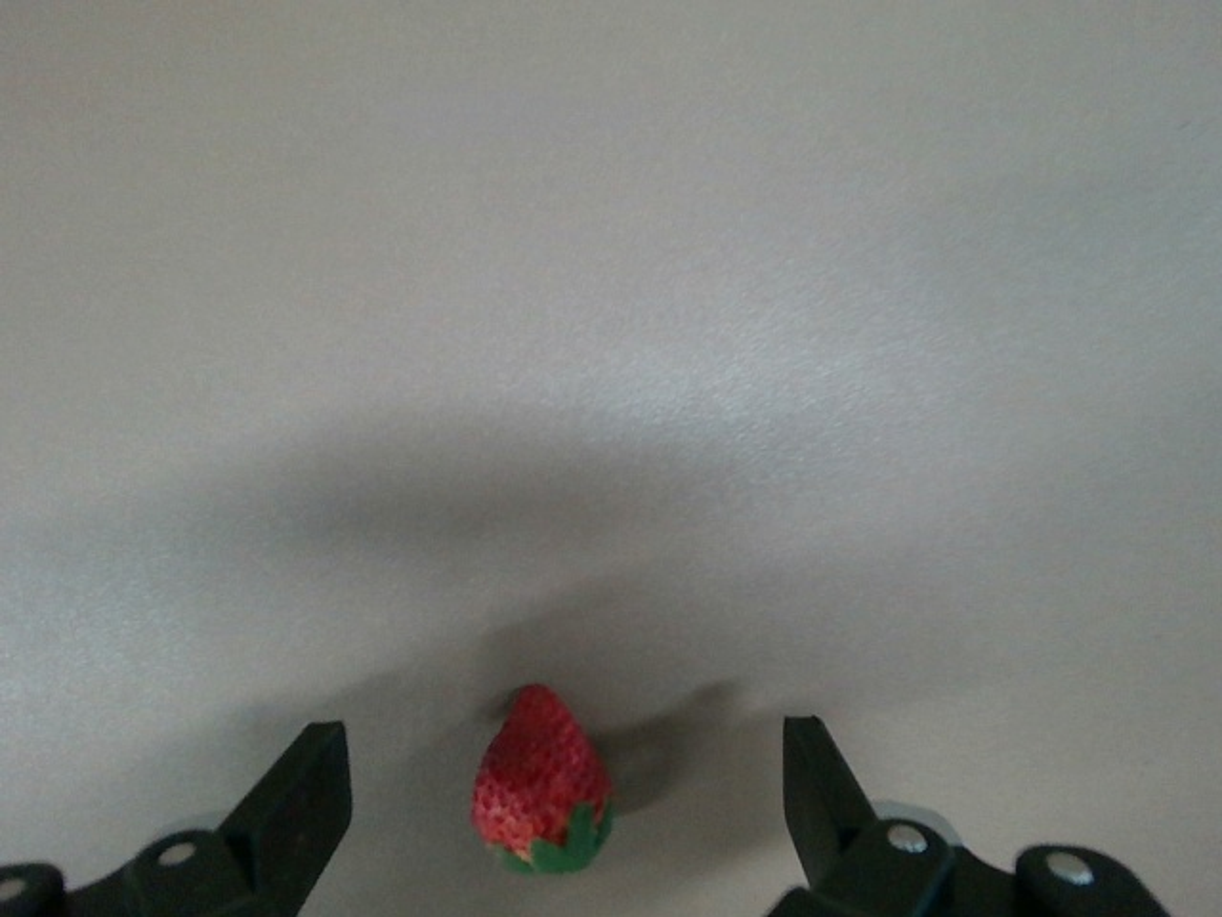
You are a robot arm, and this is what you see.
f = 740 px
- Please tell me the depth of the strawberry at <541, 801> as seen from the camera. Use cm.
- approximately 15.6 centimetres
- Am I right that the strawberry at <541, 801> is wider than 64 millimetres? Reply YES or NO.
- NO
